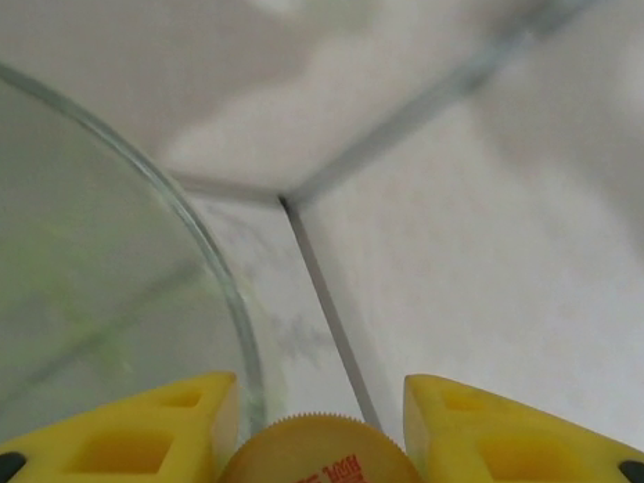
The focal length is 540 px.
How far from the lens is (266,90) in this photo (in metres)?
0.651

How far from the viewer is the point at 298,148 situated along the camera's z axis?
809mm

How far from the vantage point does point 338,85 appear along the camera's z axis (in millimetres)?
694

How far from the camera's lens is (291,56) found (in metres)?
0.608

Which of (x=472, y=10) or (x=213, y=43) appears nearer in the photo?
(x=213, y=43)

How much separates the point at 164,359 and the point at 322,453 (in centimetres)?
23.2

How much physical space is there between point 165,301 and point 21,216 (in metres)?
0.093

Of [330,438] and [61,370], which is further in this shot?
[61,370]

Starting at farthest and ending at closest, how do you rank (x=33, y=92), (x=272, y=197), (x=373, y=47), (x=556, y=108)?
(x=272, y=197)
(x=556, y=108)
(x=373, y=47)
(x=33, y=92)

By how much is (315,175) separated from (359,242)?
135 millimetres

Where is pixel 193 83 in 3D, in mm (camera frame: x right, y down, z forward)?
(-141, -173, 589)

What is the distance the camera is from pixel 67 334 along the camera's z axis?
1.078ft

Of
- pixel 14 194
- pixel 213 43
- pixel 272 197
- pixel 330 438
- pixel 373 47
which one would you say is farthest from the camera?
pixel 272 197

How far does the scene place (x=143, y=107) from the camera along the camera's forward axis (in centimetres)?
59.6

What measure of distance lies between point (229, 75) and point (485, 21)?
1.103 feet

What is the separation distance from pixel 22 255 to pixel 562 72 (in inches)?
25.79

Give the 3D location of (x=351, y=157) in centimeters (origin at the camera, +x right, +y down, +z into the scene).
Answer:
(4.6, -13.5, 86.3)

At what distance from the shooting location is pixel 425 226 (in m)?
0.800

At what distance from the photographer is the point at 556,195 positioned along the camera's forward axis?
690mm

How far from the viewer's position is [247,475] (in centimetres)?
7.3

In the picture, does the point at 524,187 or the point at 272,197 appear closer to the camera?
the point at 524,187

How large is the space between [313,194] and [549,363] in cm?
44.5

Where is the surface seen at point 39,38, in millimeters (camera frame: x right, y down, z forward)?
(-246, -178, 462)
